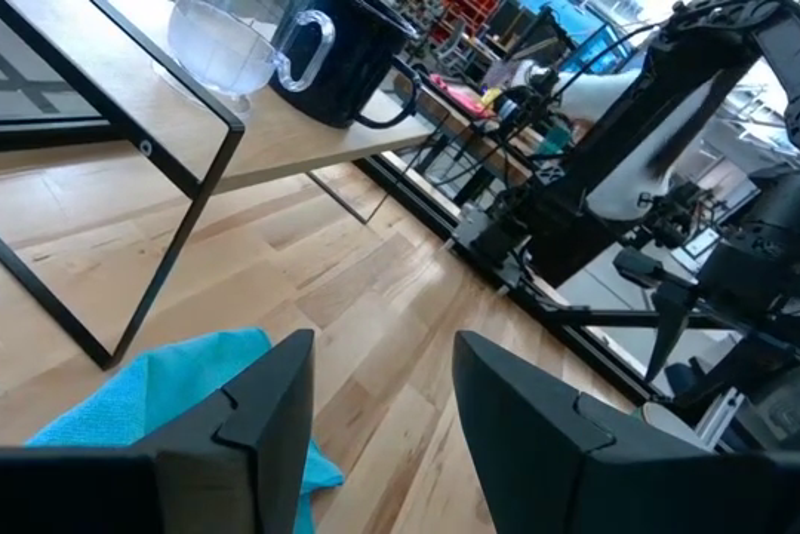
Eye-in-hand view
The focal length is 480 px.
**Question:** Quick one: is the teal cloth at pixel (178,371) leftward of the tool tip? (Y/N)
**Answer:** Y

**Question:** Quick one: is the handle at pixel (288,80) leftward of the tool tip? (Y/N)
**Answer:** Y

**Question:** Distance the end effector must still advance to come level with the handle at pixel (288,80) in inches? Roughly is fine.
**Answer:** 8

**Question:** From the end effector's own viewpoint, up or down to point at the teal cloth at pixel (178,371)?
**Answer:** down

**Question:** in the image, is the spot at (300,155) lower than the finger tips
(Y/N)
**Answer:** N

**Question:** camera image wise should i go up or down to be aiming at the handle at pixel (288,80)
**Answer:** up

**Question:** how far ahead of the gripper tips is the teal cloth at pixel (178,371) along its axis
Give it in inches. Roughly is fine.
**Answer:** 6

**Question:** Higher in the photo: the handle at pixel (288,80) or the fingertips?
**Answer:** the handle at pixel (288,80)

